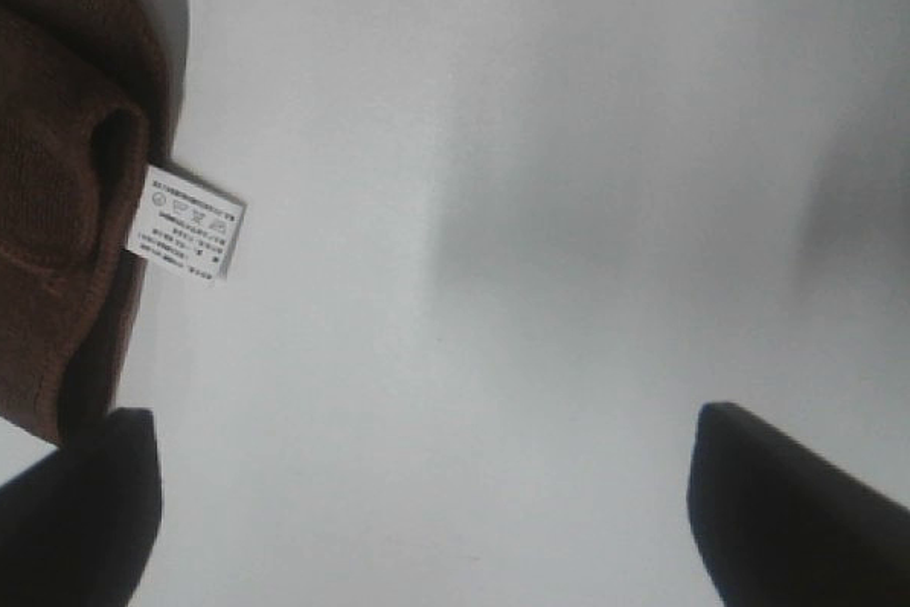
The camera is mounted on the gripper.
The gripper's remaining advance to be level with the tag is 102 mm.
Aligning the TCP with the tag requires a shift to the left.
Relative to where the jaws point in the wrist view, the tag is 5 mm up.
